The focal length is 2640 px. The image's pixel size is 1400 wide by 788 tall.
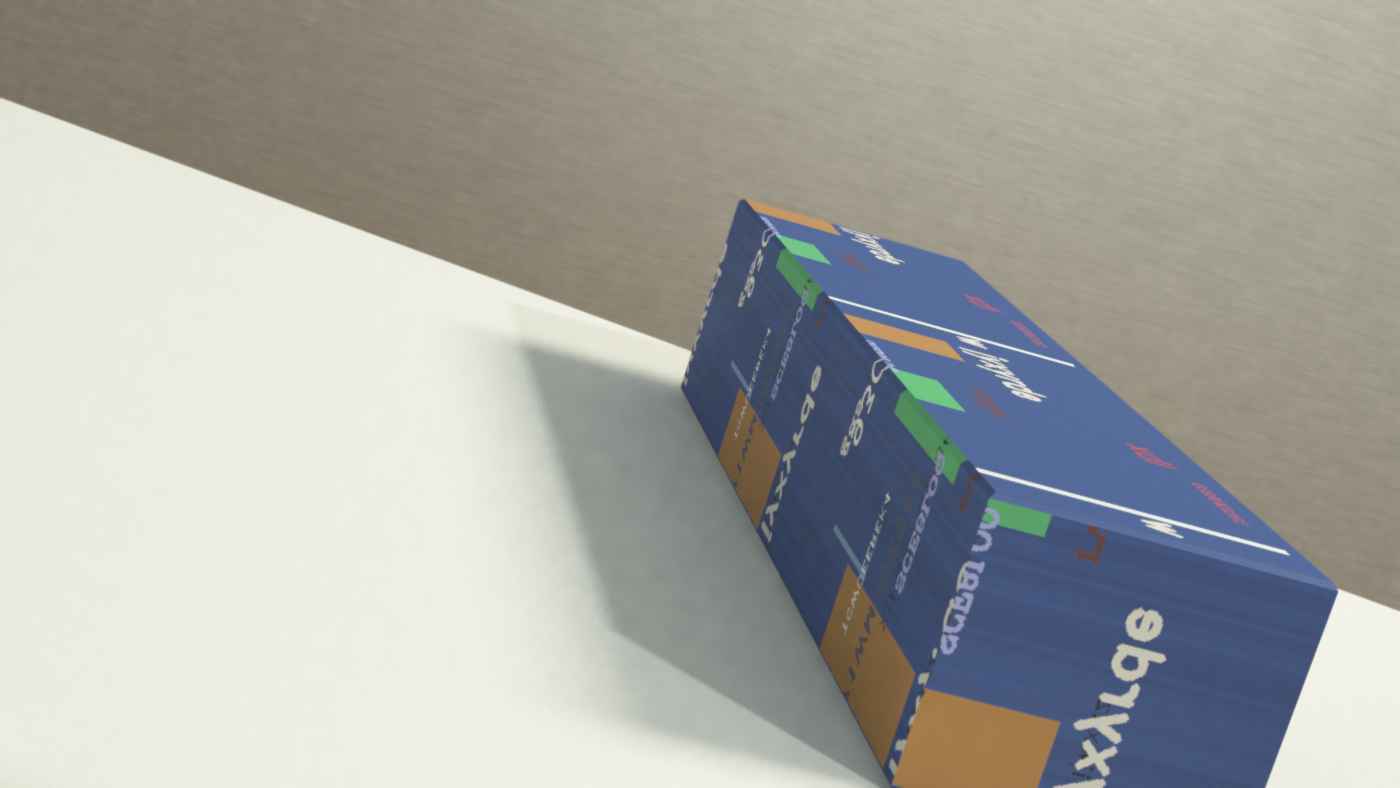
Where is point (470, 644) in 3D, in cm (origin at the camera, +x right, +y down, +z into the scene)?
(-2.8, 3.1, 32.6)

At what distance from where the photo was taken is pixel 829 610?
1.202 ft

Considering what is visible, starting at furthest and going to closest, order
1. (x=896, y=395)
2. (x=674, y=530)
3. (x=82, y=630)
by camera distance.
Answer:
(x=674, y=530), (x=896, y=395), (x=82, y=630)

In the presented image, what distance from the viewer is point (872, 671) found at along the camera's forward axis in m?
0.339

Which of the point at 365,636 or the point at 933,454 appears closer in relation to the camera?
the point at 365,636

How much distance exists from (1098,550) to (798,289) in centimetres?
12.7

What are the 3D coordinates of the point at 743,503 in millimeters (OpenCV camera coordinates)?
(7, 18, 432)

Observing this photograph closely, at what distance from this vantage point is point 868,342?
387 mm

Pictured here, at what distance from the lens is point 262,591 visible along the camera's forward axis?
322mm

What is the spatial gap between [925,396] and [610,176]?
275.6cm

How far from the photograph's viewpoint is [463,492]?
0.392m

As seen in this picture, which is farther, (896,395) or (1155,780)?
(896,395)

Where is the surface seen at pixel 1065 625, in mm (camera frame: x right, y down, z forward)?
(44, 28, 318)

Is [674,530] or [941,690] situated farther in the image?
[674,530]

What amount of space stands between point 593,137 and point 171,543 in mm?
2778

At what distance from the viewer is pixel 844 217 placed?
3126mm

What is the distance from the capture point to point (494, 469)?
0.410 metres

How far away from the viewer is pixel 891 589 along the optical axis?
1.118ft

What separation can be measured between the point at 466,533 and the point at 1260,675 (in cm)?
11.4

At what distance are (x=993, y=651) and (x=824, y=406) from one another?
0.286 feet

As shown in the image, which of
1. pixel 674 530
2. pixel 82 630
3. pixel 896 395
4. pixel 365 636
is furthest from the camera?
pixel 674 530

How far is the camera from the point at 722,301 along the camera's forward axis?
49.0 centimetres

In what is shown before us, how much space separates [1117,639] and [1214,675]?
0.53 inches
